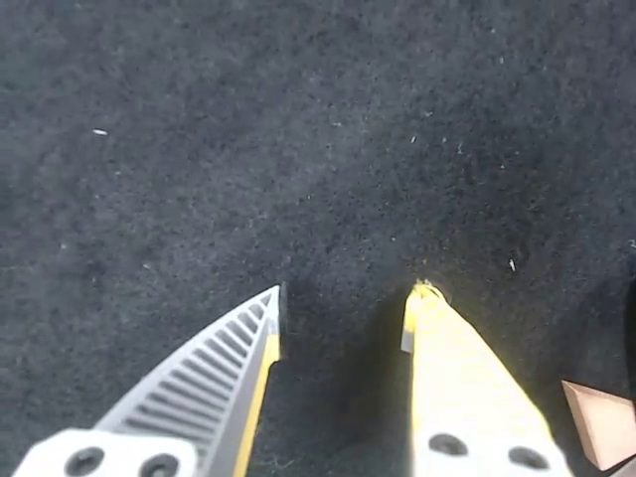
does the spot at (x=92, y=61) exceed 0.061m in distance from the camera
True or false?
true

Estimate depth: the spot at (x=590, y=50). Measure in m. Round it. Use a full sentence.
Seen from the camera, the spot at (x=590, y=50) lies at a depth of 0.13m.

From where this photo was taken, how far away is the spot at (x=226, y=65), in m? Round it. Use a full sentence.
In this image, the depth of the spot at (x=226, y=65) is roughly 0.11m.

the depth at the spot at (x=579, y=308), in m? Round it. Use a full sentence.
The spot at (x=579, y=308) lies at roughly 0.14m from the camera.

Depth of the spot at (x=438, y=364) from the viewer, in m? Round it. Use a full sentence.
The spot at (x=438, y=364) is at a depth of 0.09m.

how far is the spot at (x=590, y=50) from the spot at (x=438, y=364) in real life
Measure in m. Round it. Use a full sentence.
In the real scene, the spot at (x=438, y=364) and the spot at (x=590, y=50) are separated by 0.10m, point to point.

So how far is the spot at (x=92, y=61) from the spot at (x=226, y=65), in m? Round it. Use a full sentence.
The direct distance between the spot at (x=92, y=61) and the spot at (x=226, y=65) works out to 0.03m.

